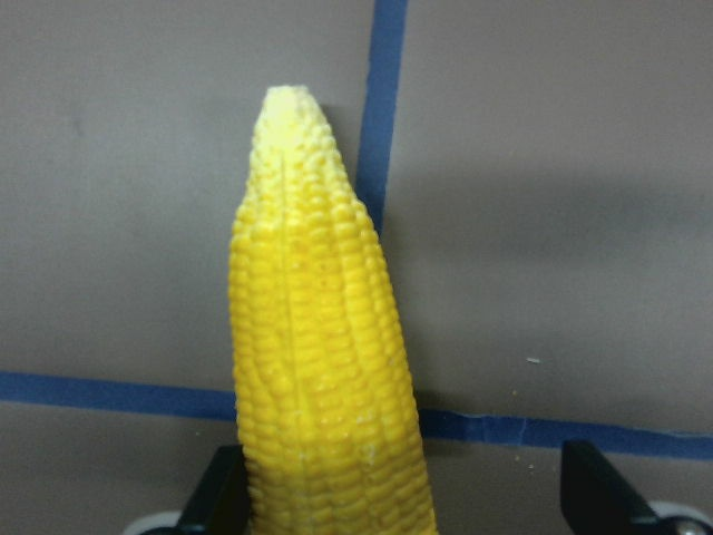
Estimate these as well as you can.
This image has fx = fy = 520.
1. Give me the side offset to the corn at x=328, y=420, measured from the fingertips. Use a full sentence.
The lateral shift required before the jaws line up with the corn at x=328, y=420 is 2.0 centimeters left.
